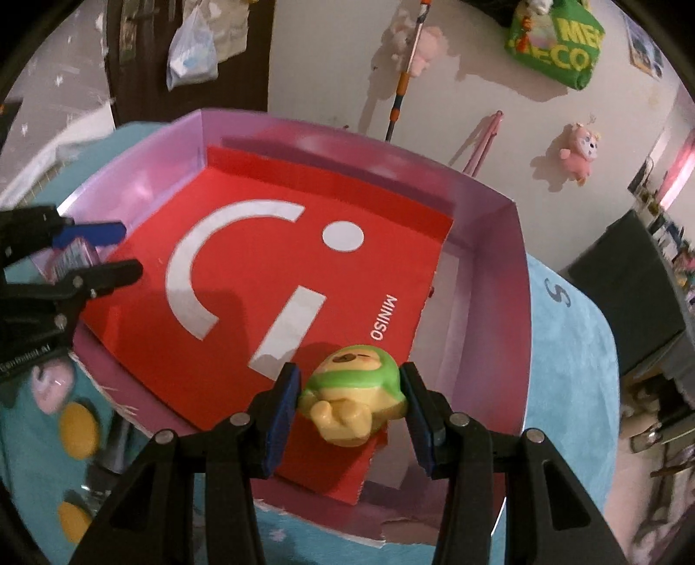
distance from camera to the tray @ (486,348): 13.8 centimetres
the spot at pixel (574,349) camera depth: 18.8 centimetres
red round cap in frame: nope
